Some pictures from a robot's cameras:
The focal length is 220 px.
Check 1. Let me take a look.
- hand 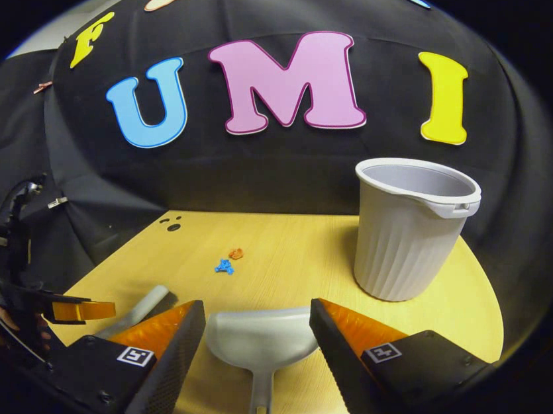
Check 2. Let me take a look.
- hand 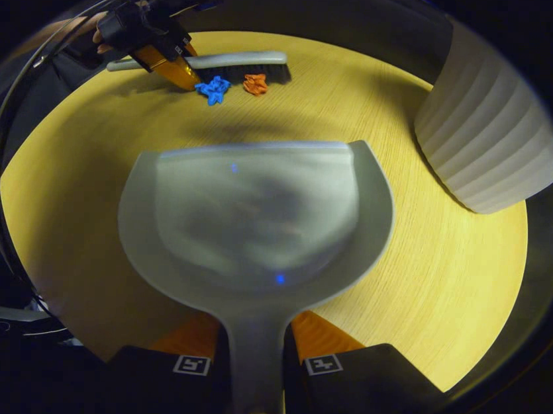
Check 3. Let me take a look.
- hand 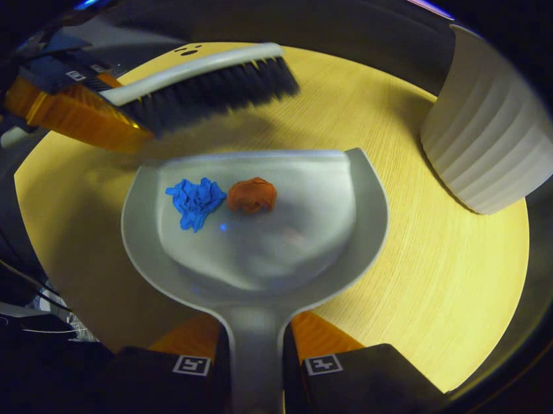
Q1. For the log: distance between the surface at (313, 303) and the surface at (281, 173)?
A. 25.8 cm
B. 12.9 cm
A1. B

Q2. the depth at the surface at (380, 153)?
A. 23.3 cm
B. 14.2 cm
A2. A

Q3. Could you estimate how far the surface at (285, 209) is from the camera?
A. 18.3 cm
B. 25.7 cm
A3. A

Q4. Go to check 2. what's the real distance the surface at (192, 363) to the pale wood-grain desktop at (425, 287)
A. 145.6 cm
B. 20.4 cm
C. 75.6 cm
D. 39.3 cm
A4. B

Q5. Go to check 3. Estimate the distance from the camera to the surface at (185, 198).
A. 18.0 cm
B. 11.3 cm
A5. A

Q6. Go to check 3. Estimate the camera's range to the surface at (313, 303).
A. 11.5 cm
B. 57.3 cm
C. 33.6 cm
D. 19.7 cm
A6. A

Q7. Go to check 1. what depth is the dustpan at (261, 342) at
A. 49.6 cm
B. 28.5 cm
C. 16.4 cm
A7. B

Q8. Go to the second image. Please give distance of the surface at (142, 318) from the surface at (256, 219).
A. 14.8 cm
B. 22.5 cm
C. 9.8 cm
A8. A

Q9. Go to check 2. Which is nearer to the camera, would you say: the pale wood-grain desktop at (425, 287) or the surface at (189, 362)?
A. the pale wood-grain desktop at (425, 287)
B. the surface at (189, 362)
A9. B

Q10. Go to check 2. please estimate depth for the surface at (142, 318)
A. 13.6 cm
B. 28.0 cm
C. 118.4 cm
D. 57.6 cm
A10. A

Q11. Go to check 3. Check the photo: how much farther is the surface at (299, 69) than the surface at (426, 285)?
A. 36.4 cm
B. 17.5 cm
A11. B

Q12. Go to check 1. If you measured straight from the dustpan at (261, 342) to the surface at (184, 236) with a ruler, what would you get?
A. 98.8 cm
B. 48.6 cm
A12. B

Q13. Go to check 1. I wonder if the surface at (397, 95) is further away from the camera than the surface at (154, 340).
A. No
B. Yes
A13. B

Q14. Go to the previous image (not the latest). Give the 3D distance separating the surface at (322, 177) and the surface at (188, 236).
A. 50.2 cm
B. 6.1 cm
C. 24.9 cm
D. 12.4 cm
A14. D

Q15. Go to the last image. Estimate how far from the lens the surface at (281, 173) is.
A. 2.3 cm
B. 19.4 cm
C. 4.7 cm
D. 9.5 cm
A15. B

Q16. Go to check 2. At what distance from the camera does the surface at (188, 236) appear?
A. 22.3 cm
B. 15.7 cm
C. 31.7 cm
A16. B

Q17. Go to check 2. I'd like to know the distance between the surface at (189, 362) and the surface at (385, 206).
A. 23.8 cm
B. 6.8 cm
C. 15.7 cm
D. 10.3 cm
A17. C

